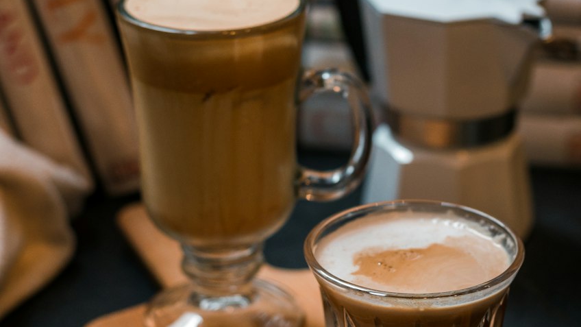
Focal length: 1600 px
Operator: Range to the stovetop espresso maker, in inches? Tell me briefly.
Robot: Looks like 29 inches.
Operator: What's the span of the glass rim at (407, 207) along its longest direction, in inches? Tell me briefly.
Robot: I'd say 3 inches.
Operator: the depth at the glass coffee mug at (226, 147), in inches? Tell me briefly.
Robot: About 26 inches.
